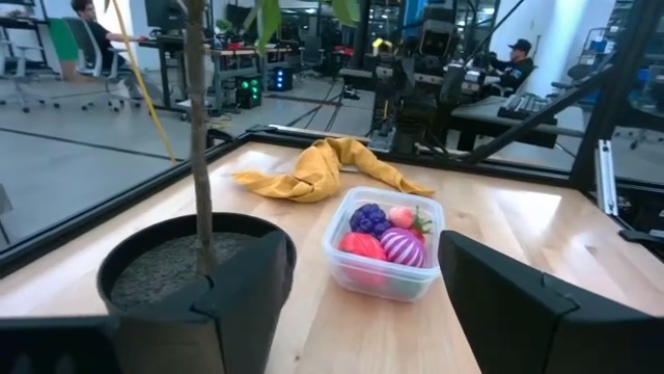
the magenta striped ball at column 402, row 245 L-R distance from jaws ... 6.0 cm right
the yellow cloth at column 312, row 185 sideways correction ... 4.7 cm left
the magenta striped ball at column 402, row 245 z-depth ... 35.2 cm
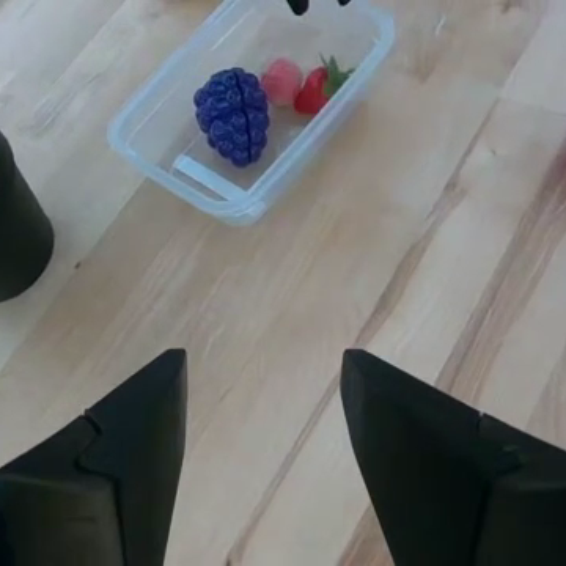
the purple bumpy fruit at column 233, row 107 L-R distance from jaws ... 0.3 cm left
the small red toy strawberry at column 323, row 80 sideways correction ... 5.6 cm right
the purple bumpy fruit at column 233, row 107 z-depth ... 32.5 cm
